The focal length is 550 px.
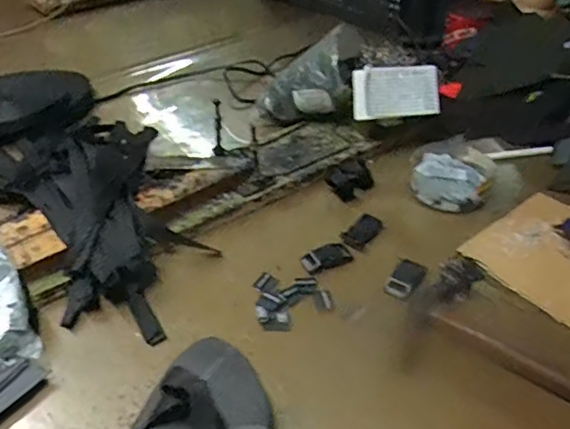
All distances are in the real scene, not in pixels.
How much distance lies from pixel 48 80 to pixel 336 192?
1.640 feet

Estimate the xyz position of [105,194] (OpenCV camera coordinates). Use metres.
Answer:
(-0.184, -0.021, 0.563)

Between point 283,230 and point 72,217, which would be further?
point 283,230

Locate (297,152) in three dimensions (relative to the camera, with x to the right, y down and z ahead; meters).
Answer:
(0.016, -0.081, 0.719)

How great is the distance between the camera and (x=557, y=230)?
610 millimetres

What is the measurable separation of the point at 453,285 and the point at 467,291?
0.050ft

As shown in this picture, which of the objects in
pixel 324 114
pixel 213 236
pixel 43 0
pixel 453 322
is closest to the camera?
pixel 453 322

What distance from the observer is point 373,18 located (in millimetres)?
1118

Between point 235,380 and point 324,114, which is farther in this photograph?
point 324,114

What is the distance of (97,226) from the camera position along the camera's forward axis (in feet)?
1.76

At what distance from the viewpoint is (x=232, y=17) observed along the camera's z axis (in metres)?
1.46

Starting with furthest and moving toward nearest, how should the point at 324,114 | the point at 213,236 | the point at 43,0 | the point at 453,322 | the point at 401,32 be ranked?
the point at 43,0, the point at 401,32, the point at 324,114, the point at 213,236, the point at 453,322

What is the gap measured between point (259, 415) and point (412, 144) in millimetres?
442

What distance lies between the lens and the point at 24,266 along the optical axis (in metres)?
0.52

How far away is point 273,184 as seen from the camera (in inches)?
26.20

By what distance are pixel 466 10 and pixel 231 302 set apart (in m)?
0.73

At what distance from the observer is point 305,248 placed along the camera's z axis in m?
0.60

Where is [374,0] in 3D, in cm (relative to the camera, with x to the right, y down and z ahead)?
(17.6, -42.1, 107.8)

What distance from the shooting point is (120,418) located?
44.0cm

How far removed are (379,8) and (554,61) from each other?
38.4 centimetres

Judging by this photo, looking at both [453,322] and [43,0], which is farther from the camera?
[43,0]

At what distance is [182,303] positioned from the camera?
0.53m

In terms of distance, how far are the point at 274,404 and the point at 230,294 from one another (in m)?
0.13
